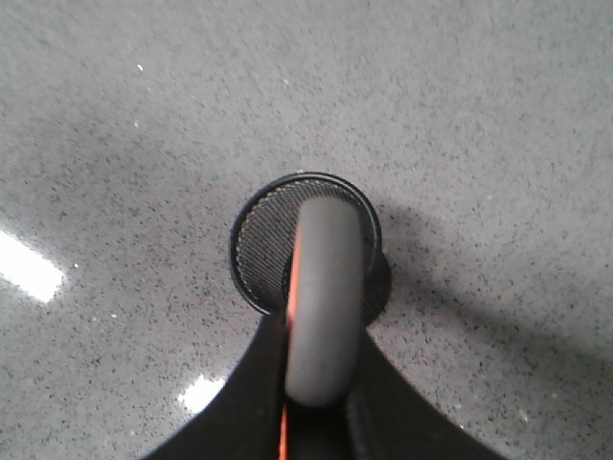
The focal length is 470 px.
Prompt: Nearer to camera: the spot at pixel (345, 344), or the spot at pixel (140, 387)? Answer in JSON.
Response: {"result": "spot at pixel (345, 344)"}

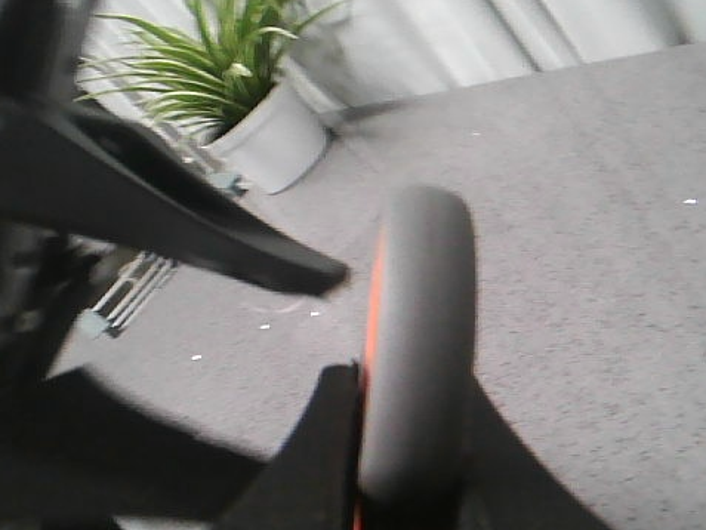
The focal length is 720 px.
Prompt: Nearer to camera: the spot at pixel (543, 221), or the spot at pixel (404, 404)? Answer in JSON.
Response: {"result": "spot at pixel (404, 404)"}

